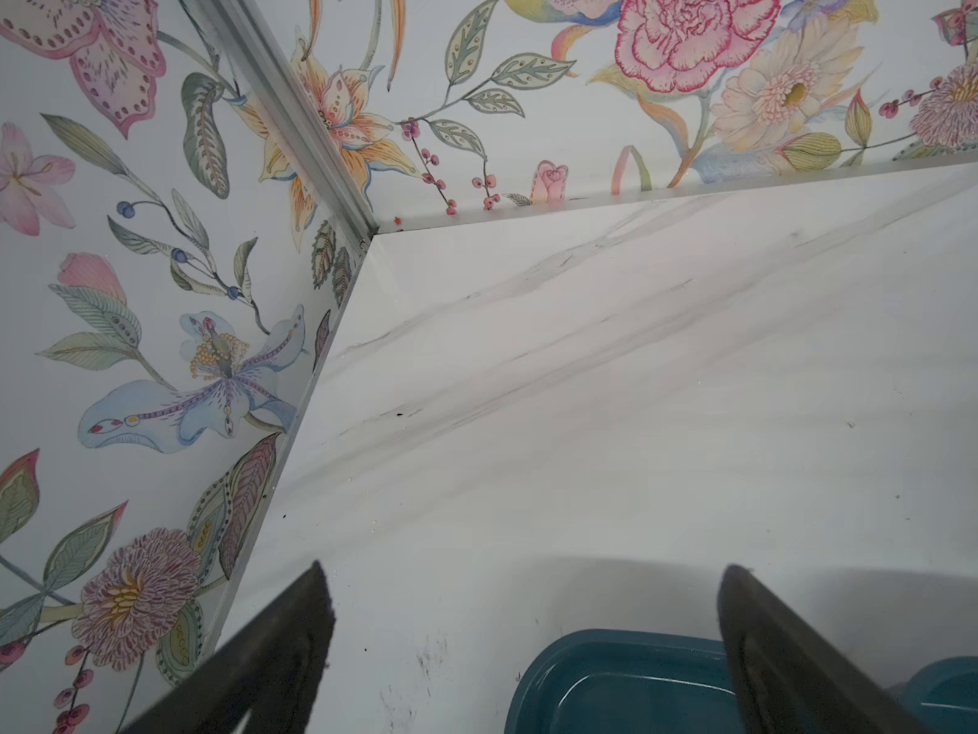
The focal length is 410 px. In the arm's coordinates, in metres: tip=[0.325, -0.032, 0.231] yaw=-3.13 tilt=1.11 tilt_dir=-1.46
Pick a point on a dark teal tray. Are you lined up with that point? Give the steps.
Dark teal tray: pixel (610, 681)
Going straight down, the gripper lands at: (577, 643)
Offset right in the picture ≈ 0.014 m
Offset up in the picture ≈ -0.016 m
Picture right, in the arm's axes = (cos(yaw), sin(yaw)) = (cos(-3.13), sin(-3.13)) = (-1.000, -0.012)
Picture up, in the arm's axes = (-sin(yaw), cos(yaw)) = (0.012, -1.000)
Move = offset right × picture right + offset up × picture up = 0.014 × (-1.000, -0.012) + (-0.016) × (0.012, -1.000) = (-0.014, 0.016) m
New position = tip + move = (0.325, -0.032) + (-0.014, 0.016) = (0.311, -0.016) m
Length of the move = √((-0.014)² + 0.016²) = 0.021 m
Lined up (within 0.02 m)? 0.021 ≥ 0.02, so no
